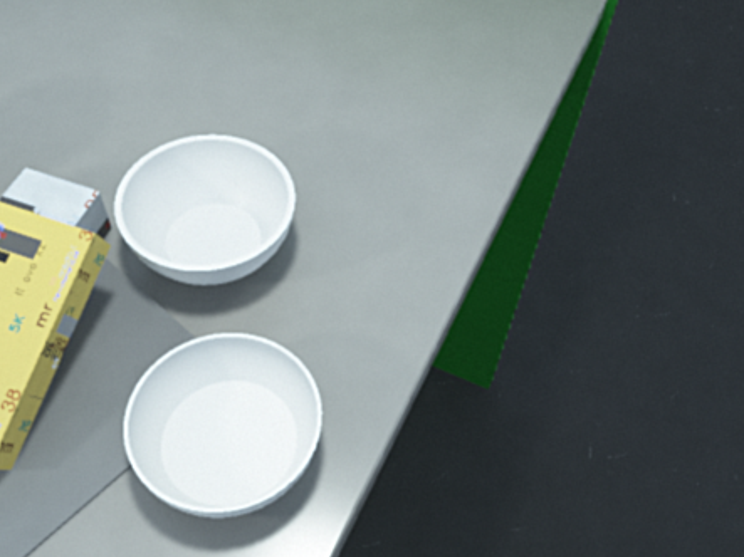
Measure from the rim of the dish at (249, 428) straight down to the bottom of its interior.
0.037 m.
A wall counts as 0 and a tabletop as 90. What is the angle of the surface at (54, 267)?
68 degrees.
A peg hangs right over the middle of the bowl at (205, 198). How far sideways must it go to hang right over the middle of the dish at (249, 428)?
0.172 m.
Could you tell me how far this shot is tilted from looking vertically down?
35 degrees.
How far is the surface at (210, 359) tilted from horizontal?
67 degrees.
